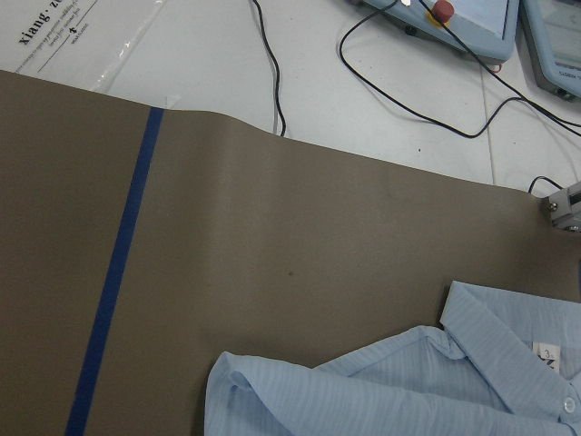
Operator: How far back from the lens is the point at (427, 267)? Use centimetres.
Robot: 34.6 cm
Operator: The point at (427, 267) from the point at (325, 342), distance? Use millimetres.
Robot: 109 mm
